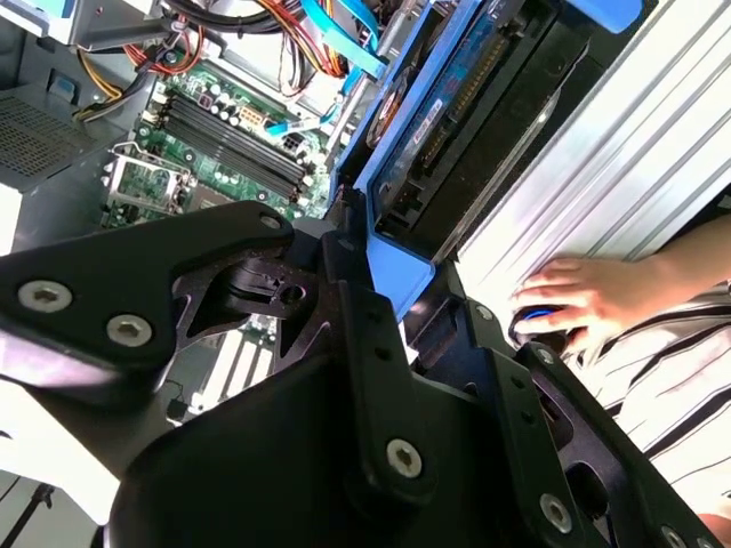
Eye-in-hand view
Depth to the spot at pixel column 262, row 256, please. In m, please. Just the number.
0.102
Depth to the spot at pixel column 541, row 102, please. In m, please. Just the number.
0.123
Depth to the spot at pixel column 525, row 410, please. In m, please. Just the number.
0.088
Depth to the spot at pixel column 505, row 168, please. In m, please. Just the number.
0.132
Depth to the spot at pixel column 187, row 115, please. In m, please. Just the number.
0.392
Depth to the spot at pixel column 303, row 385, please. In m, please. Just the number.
0.077
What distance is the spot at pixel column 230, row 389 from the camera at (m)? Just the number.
0.450
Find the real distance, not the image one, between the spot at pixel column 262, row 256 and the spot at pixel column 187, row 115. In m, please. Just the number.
0.344
